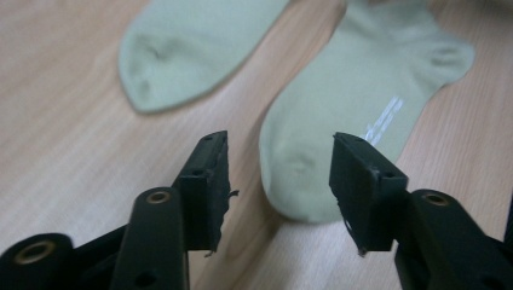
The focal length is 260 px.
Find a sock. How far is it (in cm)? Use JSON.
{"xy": [361, 92], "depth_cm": 16.7}
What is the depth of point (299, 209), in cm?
13.8
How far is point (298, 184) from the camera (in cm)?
14.2
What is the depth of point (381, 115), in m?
0.162
